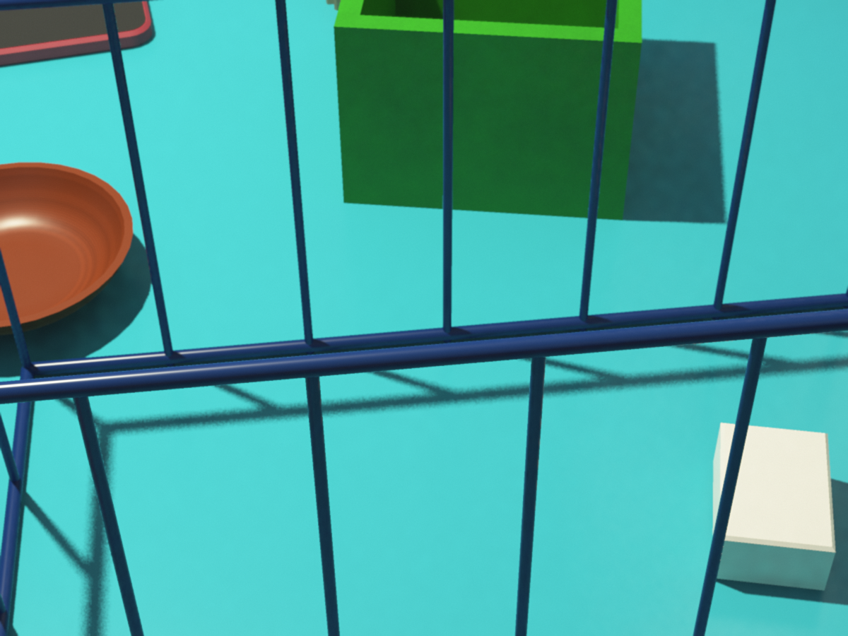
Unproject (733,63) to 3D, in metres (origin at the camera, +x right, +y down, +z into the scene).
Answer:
(0.131, -0.108, 0.634)

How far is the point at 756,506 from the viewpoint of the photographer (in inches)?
17.14

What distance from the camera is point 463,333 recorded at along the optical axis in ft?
1.676

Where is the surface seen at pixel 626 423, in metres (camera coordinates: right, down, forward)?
(0.065, 0.034, 0.486)

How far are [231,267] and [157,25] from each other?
0.167m

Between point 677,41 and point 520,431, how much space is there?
0.238 metres

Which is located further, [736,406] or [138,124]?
[138,124]

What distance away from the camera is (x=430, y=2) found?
2.038 ft

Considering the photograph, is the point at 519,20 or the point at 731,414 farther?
the point at 519,20

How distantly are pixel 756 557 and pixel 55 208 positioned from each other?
0.930 ft

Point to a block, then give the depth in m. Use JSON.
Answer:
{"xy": [777, 508], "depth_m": 0.435}

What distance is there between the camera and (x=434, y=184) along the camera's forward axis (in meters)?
0.558

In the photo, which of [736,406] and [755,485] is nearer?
[755,485]

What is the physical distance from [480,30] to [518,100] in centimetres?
3.0

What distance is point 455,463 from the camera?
1.557ft

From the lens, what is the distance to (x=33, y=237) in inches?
21.62

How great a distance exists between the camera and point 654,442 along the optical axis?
480 millimetres

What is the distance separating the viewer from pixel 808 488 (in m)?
0.440
